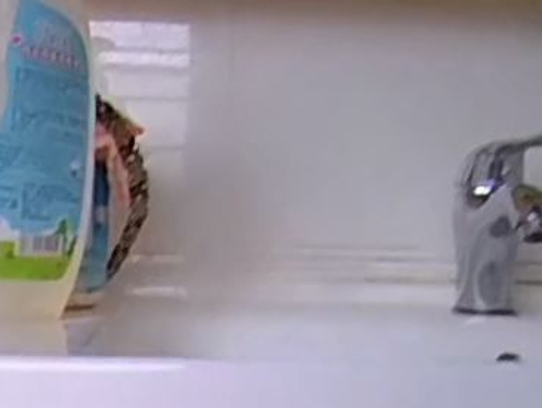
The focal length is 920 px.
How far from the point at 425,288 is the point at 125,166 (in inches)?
11.75

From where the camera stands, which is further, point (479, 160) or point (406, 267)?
point (406, 267)

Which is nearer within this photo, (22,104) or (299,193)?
(22,104)

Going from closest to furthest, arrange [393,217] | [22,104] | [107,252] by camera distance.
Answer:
[22,104] → [107,252] → [393,217]

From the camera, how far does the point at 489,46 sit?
0.73 m

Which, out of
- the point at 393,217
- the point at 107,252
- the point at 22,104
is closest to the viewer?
the point at 22,104

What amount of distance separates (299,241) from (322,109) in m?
0.13

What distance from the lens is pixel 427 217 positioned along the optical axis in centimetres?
75.6

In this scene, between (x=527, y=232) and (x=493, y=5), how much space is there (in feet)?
0.71

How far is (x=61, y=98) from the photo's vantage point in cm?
52.4

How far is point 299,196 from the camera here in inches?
33.18

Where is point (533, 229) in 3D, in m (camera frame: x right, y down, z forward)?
(0.171, 0.016, 0.606)

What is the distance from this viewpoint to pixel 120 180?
24.98 inches

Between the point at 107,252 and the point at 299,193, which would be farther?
the point at 299,193

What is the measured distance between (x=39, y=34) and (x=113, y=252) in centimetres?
20.5

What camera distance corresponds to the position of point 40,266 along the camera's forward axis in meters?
0.51

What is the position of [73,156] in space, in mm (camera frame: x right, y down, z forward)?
(-116, -28, 537)

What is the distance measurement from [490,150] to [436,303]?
160mm

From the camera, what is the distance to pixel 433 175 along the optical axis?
0.74 metres

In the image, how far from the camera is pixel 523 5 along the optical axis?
2.355 ft

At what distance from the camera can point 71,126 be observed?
1.742 feet

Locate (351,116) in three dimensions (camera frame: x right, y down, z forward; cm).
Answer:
(6.9, -7.4, 78.0)
